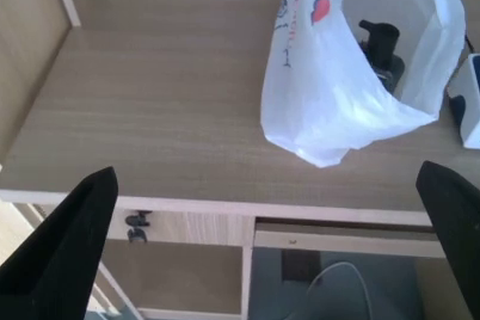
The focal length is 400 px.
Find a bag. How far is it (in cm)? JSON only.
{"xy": [331, 110], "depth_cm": 38.8}
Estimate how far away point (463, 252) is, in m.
0.102
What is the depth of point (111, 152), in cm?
49.9
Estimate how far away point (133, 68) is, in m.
0.589
